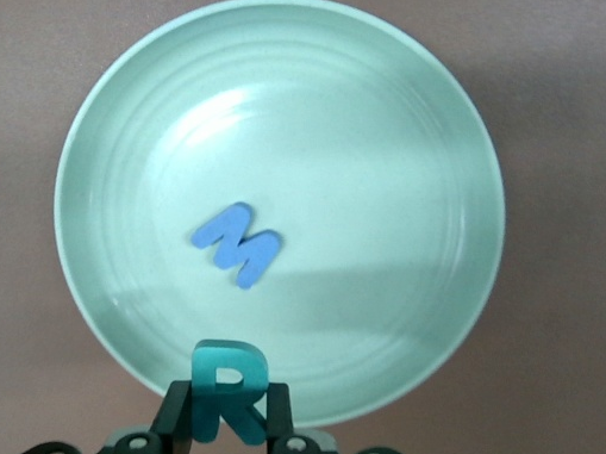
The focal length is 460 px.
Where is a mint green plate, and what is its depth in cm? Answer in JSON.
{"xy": [294, 106], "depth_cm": 20.9}
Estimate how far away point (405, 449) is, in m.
0.269
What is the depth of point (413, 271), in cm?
22.5
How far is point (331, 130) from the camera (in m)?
0.211
